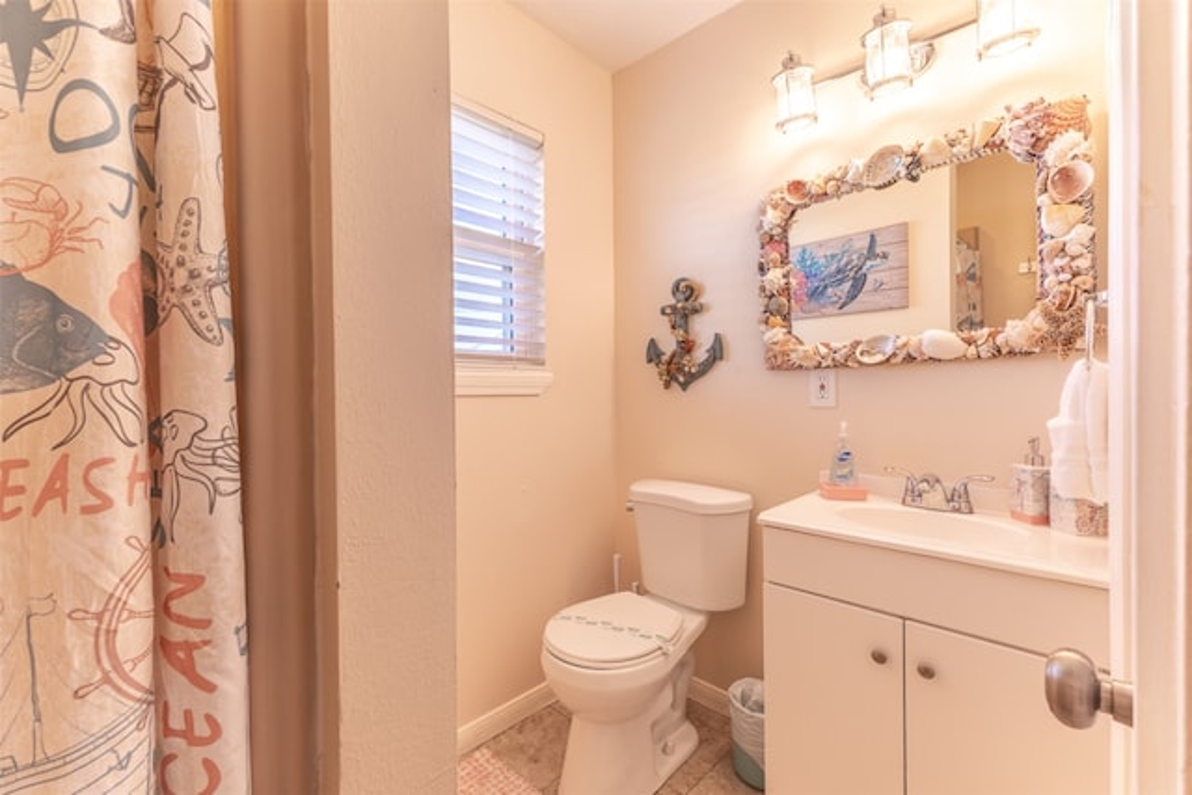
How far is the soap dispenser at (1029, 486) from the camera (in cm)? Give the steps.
Edge pixels: (1032, 437), (1032, 524)
Actual size ≈ 20.9 cm
Size in the image = 524 - 437 = 87 px
Focal length ≈ 520 px
Depth = focal length · actual size / size in the image = 520 · 20.9 / 87 = 124.9 cm
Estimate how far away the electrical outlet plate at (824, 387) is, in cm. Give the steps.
Edge pixels: (823, 369), (823, 408)
Actual size ≈ 12.0 cm
Size in the image = 408 - 369 = 39 px
Depth = focal length · actual size / size in the image = 520 · 12.0 / 39 = 160.0 cm
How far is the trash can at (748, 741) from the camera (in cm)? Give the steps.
Edge pixels: (745, 677), (750, 787)
Actual size ≈ 32.4 cm
Size in the image = √((750 - 745)² + (787 - 677)²) = 110 px
Depth = focal length · actual size / size in the image = 520 · 32.4 / 110 = 153.2 cm
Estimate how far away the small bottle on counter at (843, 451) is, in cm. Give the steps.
Edge pixels: (842, 421), (842, 486)
Actual size ≈ 18.8 cm
Size in the image = 486 - 421 = 65 px
Depth = focal length · actual size / size in the image = 520 · 18.8 / 65 = 150.4 cm
